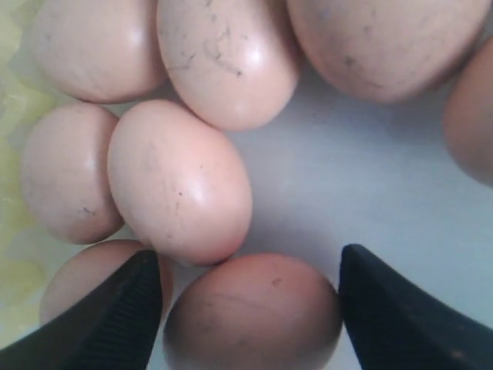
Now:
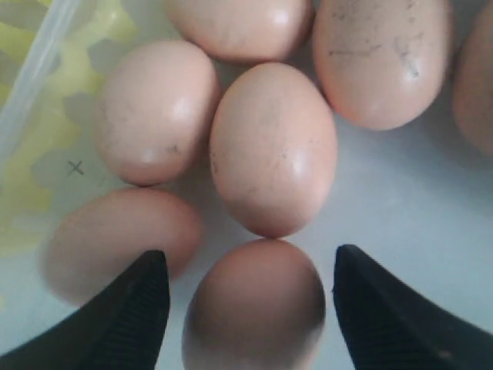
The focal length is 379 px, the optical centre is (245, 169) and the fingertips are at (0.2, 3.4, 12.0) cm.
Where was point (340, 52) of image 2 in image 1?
[171, 68]
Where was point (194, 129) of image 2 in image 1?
[98, 187]
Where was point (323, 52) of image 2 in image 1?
[167, 71]
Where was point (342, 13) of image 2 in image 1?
[161, 28]
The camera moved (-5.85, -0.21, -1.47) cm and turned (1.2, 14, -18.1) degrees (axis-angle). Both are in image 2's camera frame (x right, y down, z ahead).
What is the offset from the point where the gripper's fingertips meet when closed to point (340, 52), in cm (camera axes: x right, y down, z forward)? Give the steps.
Same point in image 1: (171, 68)
Lens distortion: small
Corrected for the turn = (171, 68) rotated by (-1.2, -14, 18.1) degrees = (108, 35)
Shift in x = 108 - 340 = -232 px
Pixels from centre = 108 - 245 = -137 px
Depth = (focal length * move right - pixels from centre * move ahead) / shift = (379 * (-5.85) - (-137) * (-1.47)) / (-232) = (-2217.15 - 201.39) / (-232) = -2418.54 / (-232) = 10.4 cm
Right of the camera = (x - centre x) * depth / focal length = (340 - 245) * 10.4 / 379 = 2.6 cm
Down from the camera = (y - centre y) * depth / focal length = (52 - 169) * 10.4 / 379 = -3.2 cm
Offset = (right, down, depth) - fingertips = (2.6, -3.2, 10.4) - (0.2, 3.4, 12.0) = (2.4, -6.6, -1.6) cm
Between the fingers? no
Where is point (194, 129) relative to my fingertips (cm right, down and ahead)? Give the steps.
Same point in image 1: (98, 187)
Lens distortion: small
Corrected for the turn = (98, 187) rotated by (-1.2, -14, 18.1) degrees = (-20, 129)
Shift in x = -20 - 194 = -214 px
Pixels from centre = -20 - 245 = -265 px
Depth = (focal length * move right - pixels from centre * move ahead) / shift = (379 * (-5.85) - (-265) * (-1.47)) / (-214) = (-2217.15 - 389.55) / (-214) = -2606.7 / (-214) = 12.2 cm
Right of the camera = (x - centre x) * depth / focal length = (194 - 245) * 12.2 / 379 = -1.6 cm
Down from the camera = (y - centre y) * depth / focal length = (129 - 169) * 12.2 / 379 = -1.3 cm
Offset = (right, down, depth) - fingertips = (-1.6, -1.3, 12.2) - (0.2, 3.4, 12.0) = (-1.8, -4.7, 0.2) cm
Between the fingers? no
